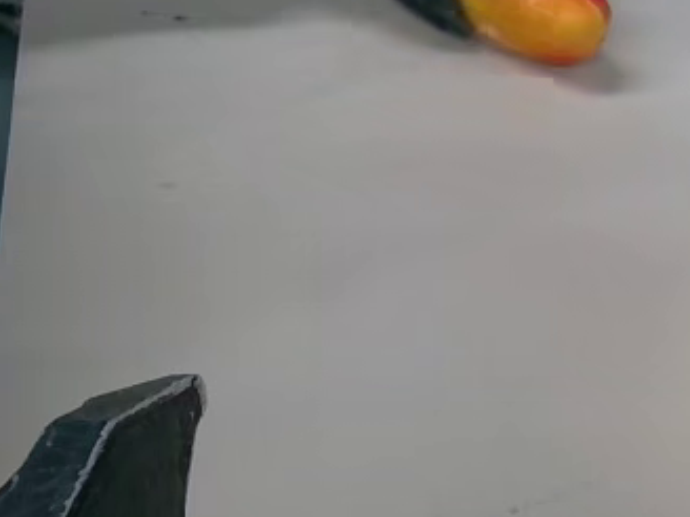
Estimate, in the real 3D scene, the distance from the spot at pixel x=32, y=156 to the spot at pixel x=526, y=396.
~22.3 centimeters

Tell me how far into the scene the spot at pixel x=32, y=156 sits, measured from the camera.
~35.7 centimeters

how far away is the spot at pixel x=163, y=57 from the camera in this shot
~39.2 centimeters

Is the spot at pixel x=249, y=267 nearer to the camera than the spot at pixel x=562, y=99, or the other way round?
The spot at pixel x=249, y=267

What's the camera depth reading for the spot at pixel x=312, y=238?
~33.0 centimeters

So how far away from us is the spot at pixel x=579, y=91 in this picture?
~38.5 centimeters

